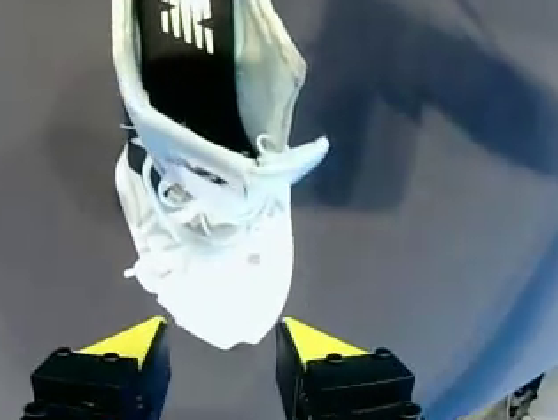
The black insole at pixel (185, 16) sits 18.7 cm from the camera.
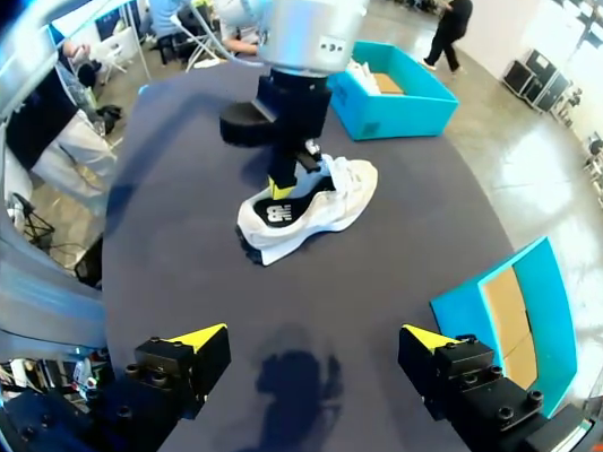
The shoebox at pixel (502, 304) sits 37.9 cm from the camera.
